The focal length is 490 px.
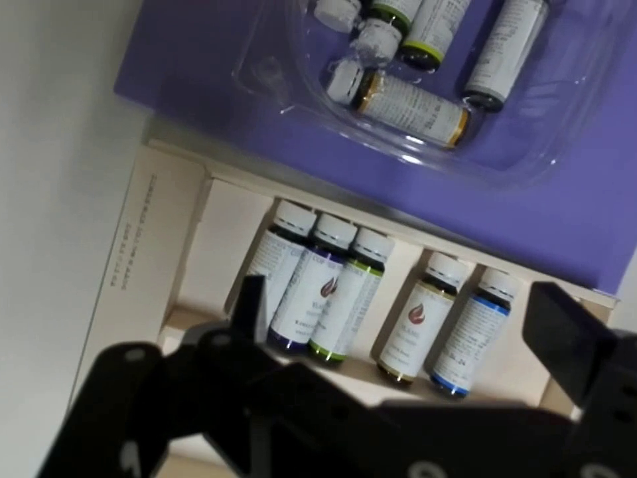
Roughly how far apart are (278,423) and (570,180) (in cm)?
27.7

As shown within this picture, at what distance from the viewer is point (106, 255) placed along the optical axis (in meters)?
0.281

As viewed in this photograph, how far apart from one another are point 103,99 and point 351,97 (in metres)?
0.138

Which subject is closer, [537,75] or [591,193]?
[537,75]

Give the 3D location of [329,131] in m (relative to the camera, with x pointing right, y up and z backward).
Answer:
(0.006, 0.063, -0.284)

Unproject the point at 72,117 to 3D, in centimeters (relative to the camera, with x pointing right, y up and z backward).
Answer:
(-13.7, 6.8, -26.9)

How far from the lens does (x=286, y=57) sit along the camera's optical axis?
27.4 cm

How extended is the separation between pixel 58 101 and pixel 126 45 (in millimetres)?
49

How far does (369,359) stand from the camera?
302 millimetres

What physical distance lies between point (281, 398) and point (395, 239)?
212mm

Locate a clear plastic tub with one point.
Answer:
(411, 157)

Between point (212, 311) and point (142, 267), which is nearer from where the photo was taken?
point (142, 267)

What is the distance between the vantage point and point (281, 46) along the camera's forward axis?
0.273 metres

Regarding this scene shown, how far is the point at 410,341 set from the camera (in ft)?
0.928

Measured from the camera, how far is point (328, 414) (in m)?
0.085

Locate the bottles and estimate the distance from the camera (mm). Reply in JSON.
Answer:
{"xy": [417, 325], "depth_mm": 282}

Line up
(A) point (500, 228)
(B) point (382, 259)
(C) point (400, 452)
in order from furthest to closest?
(A) point (500, 228), (B) point (382, 259), (C) point (400, 452)

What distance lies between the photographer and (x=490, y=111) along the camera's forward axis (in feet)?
0.916

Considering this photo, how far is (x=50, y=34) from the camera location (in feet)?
0.859
